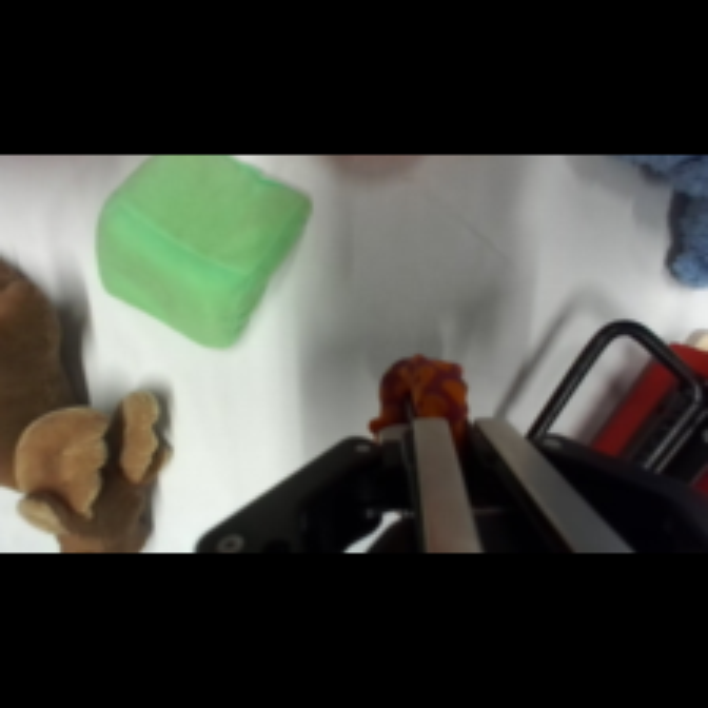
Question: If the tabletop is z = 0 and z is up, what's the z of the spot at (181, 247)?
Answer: 1.8 inches

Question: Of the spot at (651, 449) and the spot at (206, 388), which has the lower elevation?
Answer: The spot at (206, 388)

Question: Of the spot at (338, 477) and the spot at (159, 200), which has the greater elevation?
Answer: The spot at (338, 477)

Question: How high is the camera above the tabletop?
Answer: 9.1 inches

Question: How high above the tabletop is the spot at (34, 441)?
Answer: 1.9 inches

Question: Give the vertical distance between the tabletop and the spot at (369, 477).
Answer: 5.4 inches

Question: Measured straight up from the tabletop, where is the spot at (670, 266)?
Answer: 0.0 inches

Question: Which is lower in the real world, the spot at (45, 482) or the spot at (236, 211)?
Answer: The spot at (236, 211)

